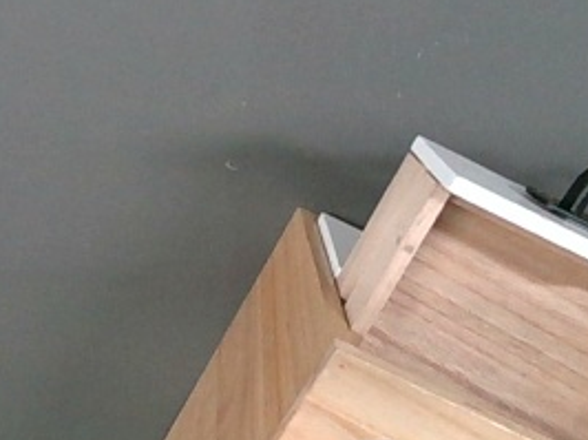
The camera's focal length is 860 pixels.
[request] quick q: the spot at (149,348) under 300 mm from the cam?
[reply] no
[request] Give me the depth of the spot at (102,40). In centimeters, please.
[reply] Estimated at 56.5 cm.
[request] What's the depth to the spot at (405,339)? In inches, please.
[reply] 20.2 in, roughly.
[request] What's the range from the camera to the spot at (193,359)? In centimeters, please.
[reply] The depth is 65.2 cm.
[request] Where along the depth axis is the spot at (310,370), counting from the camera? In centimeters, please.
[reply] 43.8 cm or so.
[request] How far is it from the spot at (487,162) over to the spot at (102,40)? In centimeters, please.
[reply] roughly 27.8 cm
